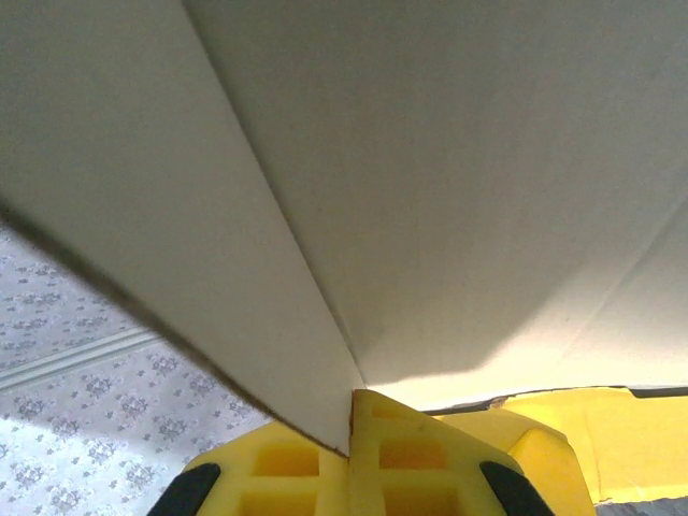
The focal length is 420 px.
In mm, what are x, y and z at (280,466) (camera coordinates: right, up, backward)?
(-11, -36, -73)

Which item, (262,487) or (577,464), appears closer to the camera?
(262,487)

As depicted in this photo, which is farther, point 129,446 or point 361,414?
point 129,446

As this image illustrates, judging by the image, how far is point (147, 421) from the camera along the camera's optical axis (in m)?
0.74

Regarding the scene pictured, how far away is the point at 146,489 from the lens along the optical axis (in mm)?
695

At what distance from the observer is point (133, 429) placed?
0.74 metres

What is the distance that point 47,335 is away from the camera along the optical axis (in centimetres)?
71.2

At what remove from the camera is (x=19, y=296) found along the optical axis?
0.59 m

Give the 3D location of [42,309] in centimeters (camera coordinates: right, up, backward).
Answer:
(-46.8, -7.8, -64.2)

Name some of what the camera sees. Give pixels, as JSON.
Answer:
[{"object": "pale panel", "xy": [430, 161]}]

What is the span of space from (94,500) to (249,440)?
32.80 inches

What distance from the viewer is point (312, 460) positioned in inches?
2.85

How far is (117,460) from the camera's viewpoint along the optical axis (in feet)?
2.36

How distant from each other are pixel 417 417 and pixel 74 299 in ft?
2.35

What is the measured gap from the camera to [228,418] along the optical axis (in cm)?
73.0

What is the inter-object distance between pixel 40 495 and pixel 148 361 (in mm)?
267

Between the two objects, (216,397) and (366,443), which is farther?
(216,397)

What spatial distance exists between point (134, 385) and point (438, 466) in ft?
2.75
